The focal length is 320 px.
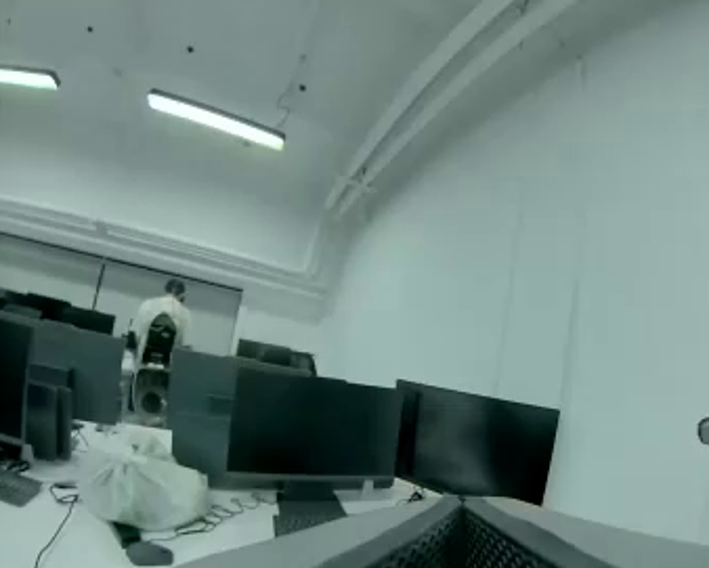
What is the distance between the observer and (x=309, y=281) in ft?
12.745

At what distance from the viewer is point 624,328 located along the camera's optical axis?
642 millimetres

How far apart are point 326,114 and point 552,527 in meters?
3.382

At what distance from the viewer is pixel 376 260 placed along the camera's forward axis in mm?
2875

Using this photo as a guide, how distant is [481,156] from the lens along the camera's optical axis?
169.9 centimetres

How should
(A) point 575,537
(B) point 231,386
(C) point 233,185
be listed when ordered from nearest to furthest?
1. (A) point 575,537
2. (B) point 231,386
3. (C) point 233,185

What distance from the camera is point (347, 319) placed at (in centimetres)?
321.7

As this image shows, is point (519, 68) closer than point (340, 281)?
Yes

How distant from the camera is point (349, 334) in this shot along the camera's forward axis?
301.7 centimetres

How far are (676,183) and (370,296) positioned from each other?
2.326 meters

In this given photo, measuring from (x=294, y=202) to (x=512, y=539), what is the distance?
398.5 cm

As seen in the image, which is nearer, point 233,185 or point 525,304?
point 525,304

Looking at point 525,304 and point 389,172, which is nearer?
point 525,304

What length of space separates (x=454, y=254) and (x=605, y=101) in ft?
3.345

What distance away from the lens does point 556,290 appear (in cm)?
92.0

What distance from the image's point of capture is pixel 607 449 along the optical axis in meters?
0.569

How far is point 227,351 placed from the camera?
3.793 meters

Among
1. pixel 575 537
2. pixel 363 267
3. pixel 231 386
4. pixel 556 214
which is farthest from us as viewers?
pixel 363 267

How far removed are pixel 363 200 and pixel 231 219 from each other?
4.780 ft

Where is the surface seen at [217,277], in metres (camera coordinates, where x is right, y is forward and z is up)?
(-1.570, 3.749, 0.098)

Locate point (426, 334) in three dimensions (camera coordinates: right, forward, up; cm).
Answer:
(38.5, 167.8, -27.1)

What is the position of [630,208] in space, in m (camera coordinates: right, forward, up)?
(0.802, 0.723, 0.274)

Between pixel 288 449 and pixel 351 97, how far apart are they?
9.098 feet
